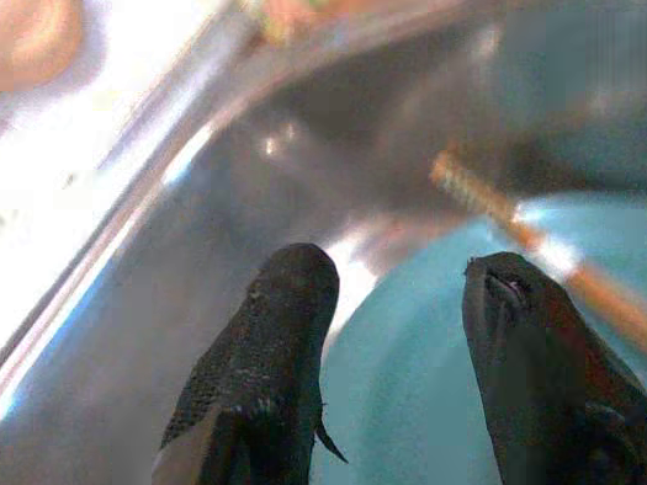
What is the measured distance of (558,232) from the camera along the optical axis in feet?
0.838

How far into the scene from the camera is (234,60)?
0.385 meters

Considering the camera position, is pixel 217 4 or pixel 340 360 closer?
pixel 340 360

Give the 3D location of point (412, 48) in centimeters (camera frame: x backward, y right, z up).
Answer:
(-25.5, 4.6, 10.1)

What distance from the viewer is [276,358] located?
67mm

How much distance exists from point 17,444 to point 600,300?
12.29 inches

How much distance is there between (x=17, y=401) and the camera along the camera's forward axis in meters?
0.289

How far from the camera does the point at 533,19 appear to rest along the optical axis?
204mm

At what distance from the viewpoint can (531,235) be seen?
0.864ft

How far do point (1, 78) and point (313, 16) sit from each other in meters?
0.214

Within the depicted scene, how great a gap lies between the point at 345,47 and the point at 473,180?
0.112 metres

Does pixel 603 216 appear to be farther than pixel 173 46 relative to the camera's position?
No

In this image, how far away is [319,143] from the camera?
1.099 ft

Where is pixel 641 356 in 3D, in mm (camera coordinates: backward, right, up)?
(-204, 135, -48)

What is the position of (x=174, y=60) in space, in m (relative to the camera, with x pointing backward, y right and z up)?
(-0.410, -0.121, 0.149)

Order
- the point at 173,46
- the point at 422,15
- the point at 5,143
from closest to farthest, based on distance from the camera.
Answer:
the point at 422,15 < the point at 5,143 < the point at 173,46

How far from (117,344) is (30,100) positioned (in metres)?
0.189

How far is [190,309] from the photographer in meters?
0.338

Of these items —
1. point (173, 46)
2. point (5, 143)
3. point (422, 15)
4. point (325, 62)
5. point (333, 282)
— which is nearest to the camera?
point (333, 282)

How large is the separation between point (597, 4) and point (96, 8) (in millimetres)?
351

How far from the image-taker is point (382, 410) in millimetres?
237

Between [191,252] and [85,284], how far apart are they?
0.065 meters

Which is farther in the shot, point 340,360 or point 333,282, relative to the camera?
point 340,360
